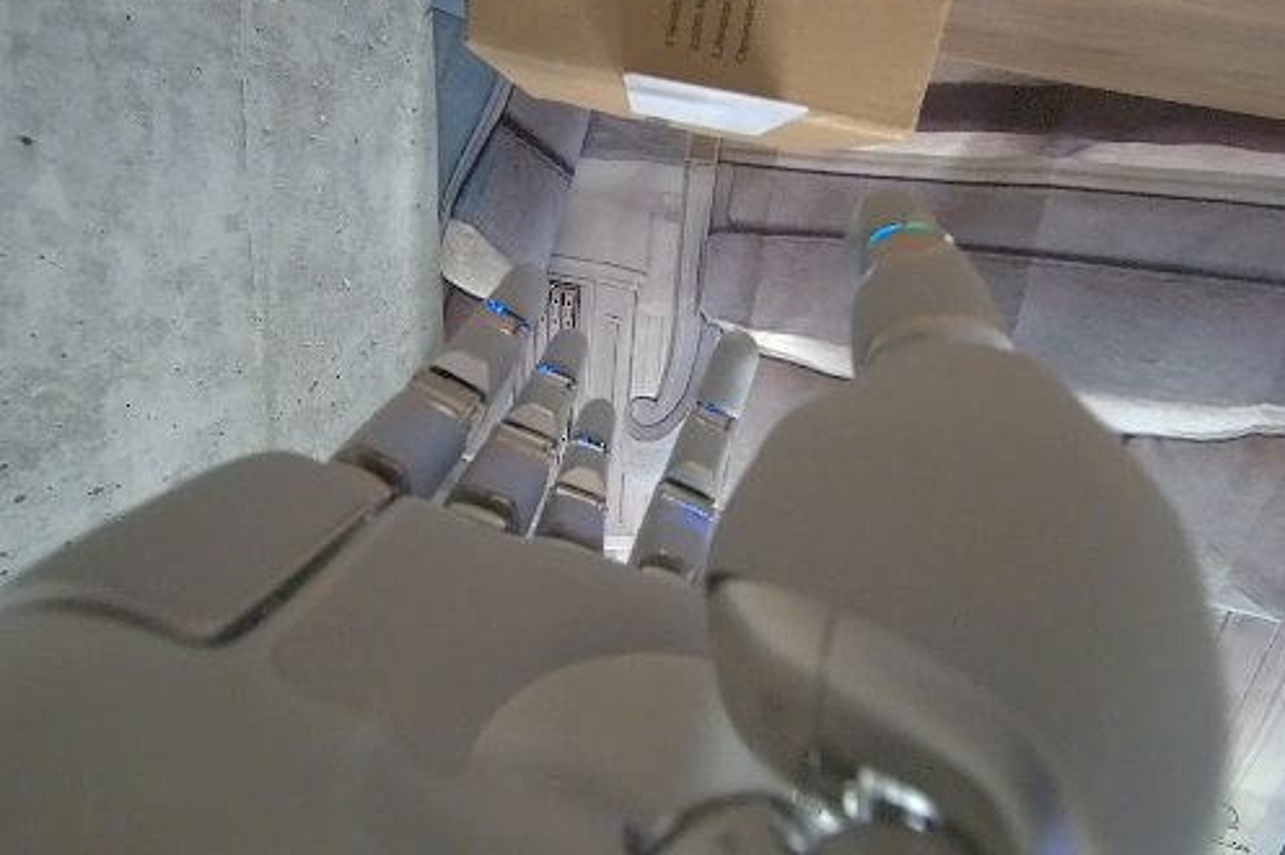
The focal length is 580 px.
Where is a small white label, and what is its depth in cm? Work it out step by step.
Position in the image: (695, 104)
Edges: (627, 93), (785, 122)
Size in pixels = √((785 − 627)² + (122 − 93)²) = 161 px
Actual size ≈ 5.8 cm
Depth = focal length × actual size ÷ size in pixels = 580 × 5.8 ÷ 161 = 20.9 cm
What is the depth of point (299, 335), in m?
0.464
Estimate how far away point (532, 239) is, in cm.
52.7
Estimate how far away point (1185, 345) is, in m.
0.457
